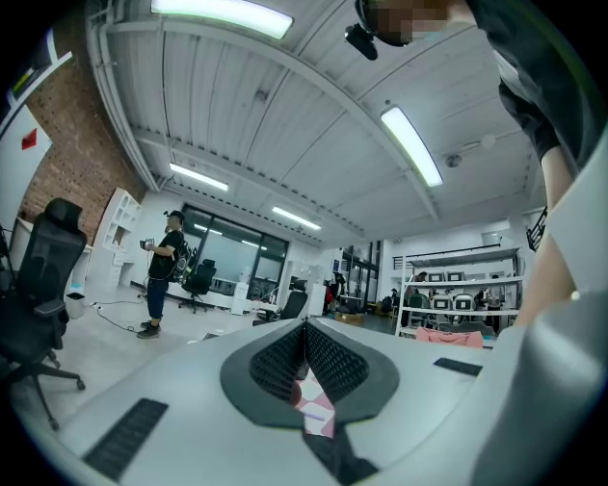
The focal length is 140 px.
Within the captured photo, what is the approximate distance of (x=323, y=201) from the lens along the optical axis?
121.70 inches

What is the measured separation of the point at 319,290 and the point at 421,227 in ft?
11.572

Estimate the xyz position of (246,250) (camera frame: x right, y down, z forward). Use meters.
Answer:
(-1.832, 0.243, 4.415)

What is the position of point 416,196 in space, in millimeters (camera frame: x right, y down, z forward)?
(2046, -849, 2189)

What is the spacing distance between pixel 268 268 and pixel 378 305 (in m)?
5.101

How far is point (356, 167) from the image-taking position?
6.698ft

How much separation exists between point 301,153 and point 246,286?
3479 mm

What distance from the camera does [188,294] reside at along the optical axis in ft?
10.111

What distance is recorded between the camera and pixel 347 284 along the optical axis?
5732mm

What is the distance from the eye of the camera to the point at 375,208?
2.874 meters

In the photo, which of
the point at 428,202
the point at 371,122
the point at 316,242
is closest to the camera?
the point at 371,122

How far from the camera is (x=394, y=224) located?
328.2 cm

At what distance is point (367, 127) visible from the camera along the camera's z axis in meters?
1.213

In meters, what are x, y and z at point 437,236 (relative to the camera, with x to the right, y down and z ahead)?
(6.000, -0.322, 5.144)

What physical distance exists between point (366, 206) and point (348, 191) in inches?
24.22

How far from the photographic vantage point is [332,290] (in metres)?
5.257

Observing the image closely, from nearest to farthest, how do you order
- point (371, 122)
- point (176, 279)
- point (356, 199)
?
point (371, 122) → point (356, 199) → point (176, 279)

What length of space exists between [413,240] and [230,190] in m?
7.830

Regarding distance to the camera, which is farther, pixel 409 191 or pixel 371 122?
pixel 409 191

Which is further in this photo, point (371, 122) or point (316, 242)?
point (316, 242)

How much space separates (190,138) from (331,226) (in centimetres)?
386.0

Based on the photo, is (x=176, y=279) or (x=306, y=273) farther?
(x=306, y=273)

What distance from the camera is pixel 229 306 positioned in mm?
3686
